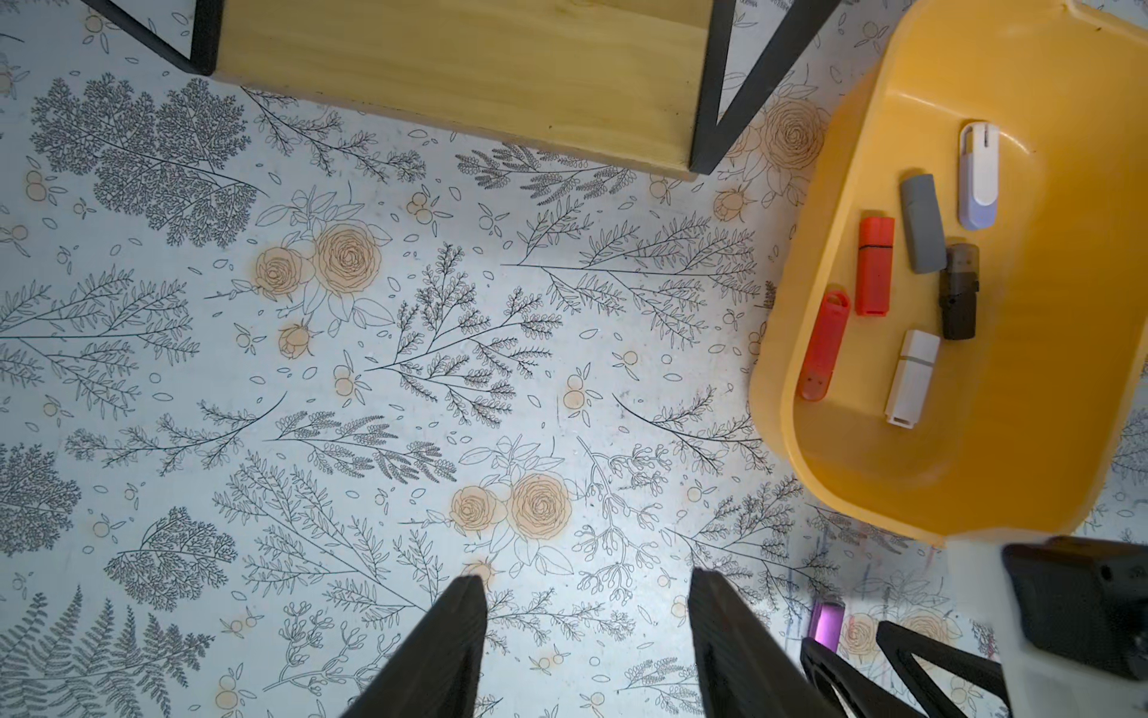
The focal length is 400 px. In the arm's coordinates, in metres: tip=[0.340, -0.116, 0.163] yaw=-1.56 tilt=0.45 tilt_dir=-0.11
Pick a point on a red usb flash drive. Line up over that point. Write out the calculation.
Red usb flash drive: pixel (823, 350)
Spot straight below the gripper: (565, 443)
Gap right in the image ≈ 0.154 m
Gap up in the image ≈ 0.052 m
Image right, in the arm's axes = (cos(yaw), sin(yaw)) = (cos(-1.56), sin(-1.56)) = (0.011, -1.000)
Image up, in the arm's axes = (-sin(yaw), cos(yaw)) = (1.000, 0.011)
Move = gap right × image right + gap up × image up = 0.154 × (0.011, -1.000) + 0.052 × (1.000, 0.011) = (0.054, -0.153) m
New position = tip + move = (0.340, -0.116) + (0.054, -0.153) = (0.394, -0.269) m
Distance to move = √(0.054² + (-0.153)²) = 0.162 m
Lined up before the move (within 0.02 m)? 0.162 ≥ 0.02, so no
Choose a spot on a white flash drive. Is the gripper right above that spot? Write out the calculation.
White flash drive: pixel (918, 350)
Spot straight below the gripper: (565, 443)
Gap right in the image ≈ 0.213 m
Gap up in the image ≈ 0.053 m
Image right, in the arm's axes = (cos(yaw), sin(yaw)) = (cos(-1.56), sin(-1.56)) = (0.011, -1.000)
Image up, in the arm's axes = (-sin(yaw), cos(yaw)) = (1.000, 0.011)
Move = gap right × image right + gap up × image up = 0.213 × (0.011, -1.000) + 0.053 × (1.000, 0.011) = (0.055, -0.212) m
New position = tip + move = (0.340, -0.116) + (0.055, -0.212) = (0.395, -0.328) m
Distance to move = √(0.055² + (-0.212)²) = 0.219 m
Lined up (within 0.02 m)? 0.219 ≥ 0.02, so no
